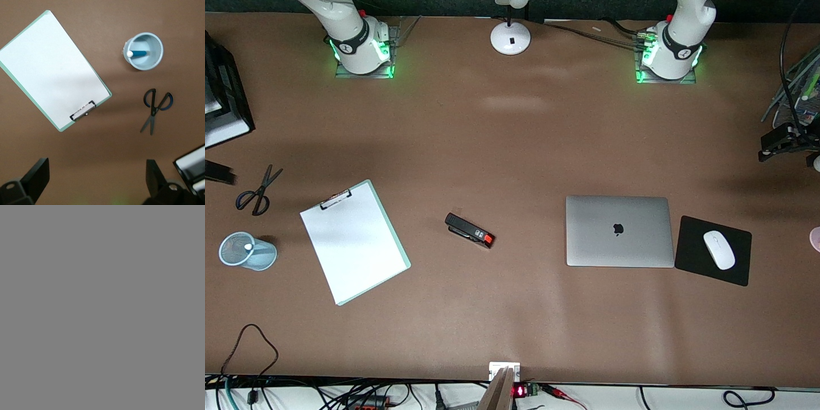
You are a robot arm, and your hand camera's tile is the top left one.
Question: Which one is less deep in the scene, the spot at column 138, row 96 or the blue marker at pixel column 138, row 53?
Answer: The blue marker at pixel column 138, row 53.

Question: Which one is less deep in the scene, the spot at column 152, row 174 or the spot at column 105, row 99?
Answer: The spot at column 152, row 174.

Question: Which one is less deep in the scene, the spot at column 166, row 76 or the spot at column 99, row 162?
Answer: The spot at column 166, row 76.

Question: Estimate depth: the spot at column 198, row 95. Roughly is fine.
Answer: Around 532 mm.

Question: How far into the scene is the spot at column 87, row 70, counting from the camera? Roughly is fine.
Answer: Around 512 mm.

